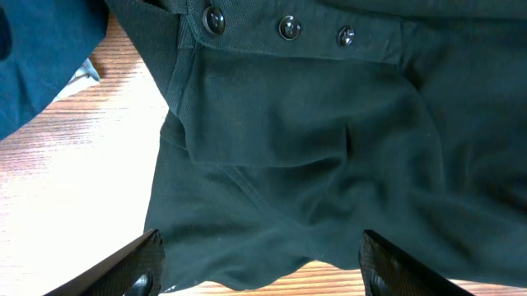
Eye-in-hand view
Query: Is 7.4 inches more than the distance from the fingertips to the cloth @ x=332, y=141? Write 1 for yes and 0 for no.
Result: 1
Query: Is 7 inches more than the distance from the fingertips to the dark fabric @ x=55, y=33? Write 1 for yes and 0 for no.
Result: 1
